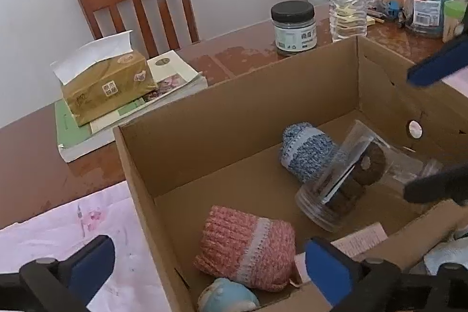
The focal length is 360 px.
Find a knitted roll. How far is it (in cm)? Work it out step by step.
Position in the image: (244, 248)
Opposite edges: (201, 238), (293, 260)
Apparent size = sqrt((293 - 201)^2 + (260 - 238)^2) = 95 px
True size: about 7.9 cm
Depth = focal length * true size / apparent size = 360 * 7.9 / 95 = 29.9 cm
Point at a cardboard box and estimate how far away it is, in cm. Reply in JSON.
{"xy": [210, 148], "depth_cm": 37.9}
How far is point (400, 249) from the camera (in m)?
0.20
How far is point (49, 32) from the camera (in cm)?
113.1
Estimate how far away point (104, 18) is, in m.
1.15
